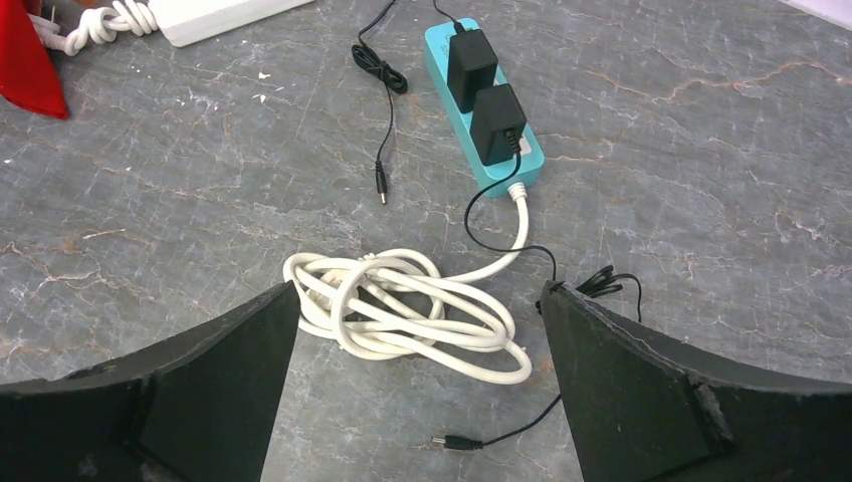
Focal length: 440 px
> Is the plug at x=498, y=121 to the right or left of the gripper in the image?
Right
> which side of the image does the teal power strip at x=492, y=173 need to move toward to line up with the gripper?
Left
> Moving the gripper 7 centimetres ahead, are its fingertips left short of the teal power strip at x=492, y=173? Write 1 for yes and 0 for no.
1
